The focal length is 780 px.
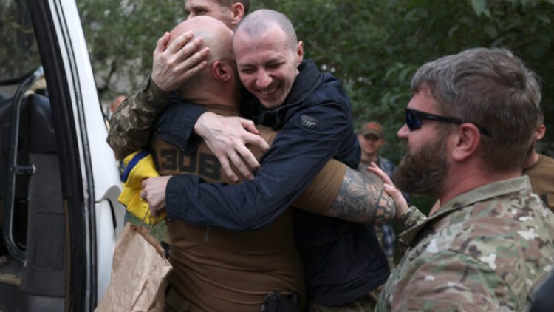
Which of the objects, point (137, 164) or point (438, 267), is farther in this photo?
point (137, 164)

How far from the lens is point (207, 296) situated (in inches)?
95.7

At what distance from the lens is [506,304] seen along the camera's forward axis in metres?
1.60

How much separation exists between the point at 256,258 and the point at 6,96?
2.52 m

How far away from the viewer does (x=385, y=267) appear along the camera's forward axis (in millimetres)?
2473

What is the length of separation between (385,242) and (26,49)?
3.78 m

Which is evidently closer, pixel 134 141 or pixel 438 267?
pixel 438 267

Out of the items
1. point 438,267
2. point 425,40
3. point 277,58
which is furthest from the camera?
point 425,40

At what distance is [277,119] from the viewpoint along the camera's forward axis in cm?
233

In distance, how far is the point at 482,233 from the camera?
167cm

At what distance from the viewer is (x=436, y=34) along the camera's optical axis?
547cm

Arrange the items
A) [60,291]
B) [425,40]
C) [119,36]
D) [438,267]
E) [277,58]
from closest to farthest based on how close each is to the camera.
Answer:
1. [438,267]
2. [277,58]
3. [60,291]
4. [425,40]
5. [119,36]

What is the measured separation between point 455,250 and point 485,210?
151 millimetres

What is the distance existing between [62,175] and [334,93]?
129 centimetres

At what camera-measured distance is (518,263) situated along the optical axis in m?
1.64

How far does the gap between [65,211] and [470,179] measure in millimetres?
1813

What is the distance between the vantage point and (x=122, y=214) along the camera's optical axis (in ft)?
10.8

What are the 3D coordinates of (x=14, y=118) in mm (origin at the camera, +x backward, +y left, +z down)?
(-3650, 1221, -173)

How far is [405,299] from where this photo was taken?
167cm

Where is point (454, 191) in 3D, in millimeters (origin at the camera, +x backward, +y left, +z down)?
(-1831, -414, 82)

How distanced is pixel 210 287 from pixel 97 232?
83cm

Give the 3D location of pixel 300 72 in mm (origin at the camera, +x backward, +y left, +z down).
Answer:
(-2361, -70, -250)

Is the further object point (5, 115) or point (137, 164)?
point (5, 115)
